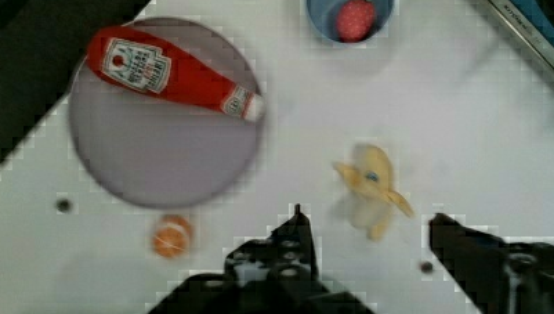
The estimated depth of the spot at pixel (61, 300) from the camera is 58.2 cm.
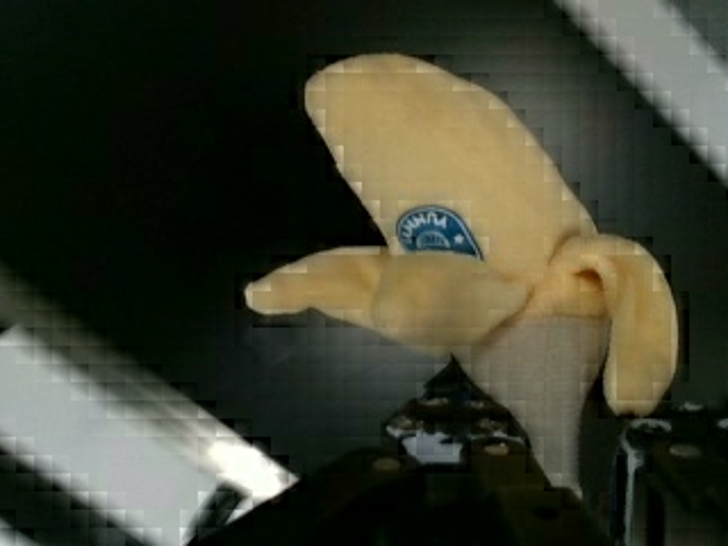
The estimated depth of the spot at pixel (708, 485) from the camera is 10.6 cm.
